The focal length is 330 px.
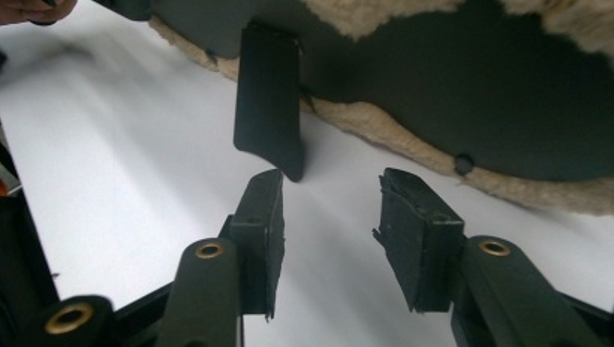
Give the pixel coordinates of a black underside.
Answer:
[436,86]

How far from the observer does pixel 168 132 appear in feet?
0.699

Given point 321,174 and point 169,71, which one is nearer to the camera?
point 321,174

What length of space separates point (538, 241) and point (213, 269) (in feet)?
0.480

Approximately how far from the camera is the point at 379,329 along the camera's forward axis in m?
0.133

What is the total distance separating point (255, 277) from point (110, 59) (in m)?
0.280

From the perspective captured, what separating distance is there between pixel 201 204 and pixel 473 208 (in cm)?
14.0

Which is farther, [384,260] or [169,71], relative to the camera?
[169,71]

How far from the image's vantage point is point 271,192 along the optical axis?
86 mm

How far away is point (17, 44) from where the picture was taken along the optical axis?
30.6cm

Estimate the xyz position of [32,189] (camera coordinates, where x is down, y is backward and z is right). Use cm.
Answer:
(1.0, -20.1, -17.2)

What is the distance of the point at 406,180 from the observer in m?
0.092

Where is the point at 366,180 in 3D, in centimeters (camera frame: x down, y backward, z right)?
(0.4, -17.4, 3.1)

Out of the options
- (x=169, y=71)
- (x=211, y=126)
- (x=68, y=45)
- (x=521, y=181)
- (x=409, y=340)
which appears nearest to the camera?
(x=409, y=340)

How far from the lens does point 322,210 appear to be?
167 mm

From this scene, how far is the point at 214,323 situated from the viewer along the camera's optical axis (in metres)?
0.049

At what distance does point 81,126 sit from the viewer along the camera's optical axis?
228 millimetres

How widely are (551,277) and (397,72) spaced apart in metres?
0.108
